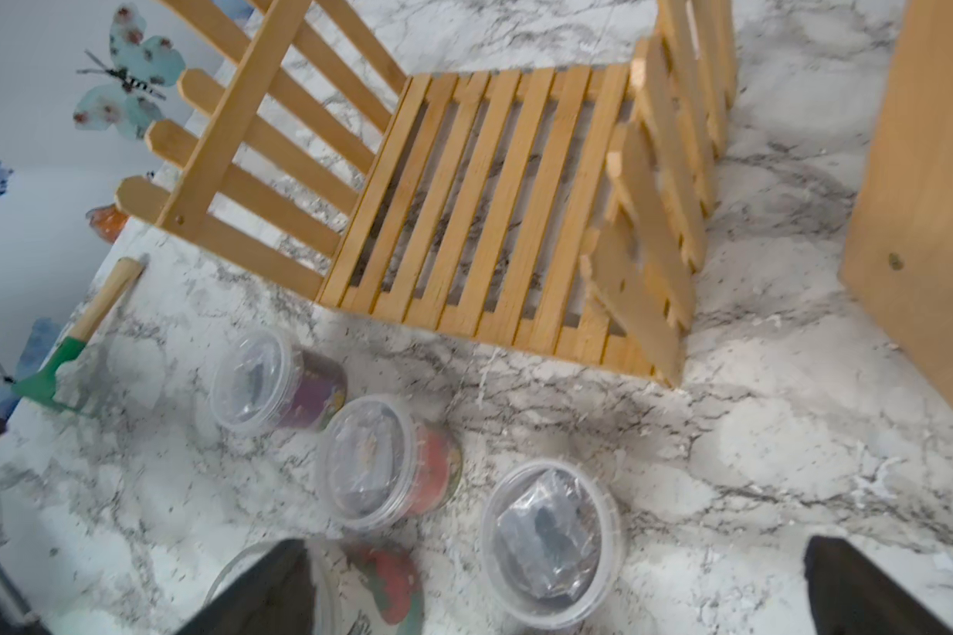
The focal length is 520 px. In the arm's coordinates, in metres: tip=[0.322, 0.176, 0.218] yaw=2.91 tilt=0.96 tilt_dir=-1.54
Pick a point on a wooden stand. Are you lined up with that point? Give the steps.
Wooden stand: at (545, 260)
Going straight down, the gripper lands at: (690, 560)
Gap right in the image ≈ -0.079 m
Gap up in the image ≈ 0.174 m
Image right, in the arm's axes = (cos(yaw), sin(yaw)) = (cos(2.91), sin(2.91)) = (-0.973, 0.230)
Image up, in the arm's axes = (-sin(yaw), cos(yaw)) = (-0.230, -0.973)
Move = gap right · image right + gap up · image up = -0.079 · (-0.973, 0.230) + 0.174 · (-0.230, -0.973) = (0.037, -0.187) m
Goal = tip + move = (0.322, 0.176) + (0.037, -0.187) = (0.359, -0.011) m
Length of the move = √(0.037² + (-0.187)²) = 0.191 m
Lined up (within 0.02 m)? 0.191 ≥ 0.02, so no
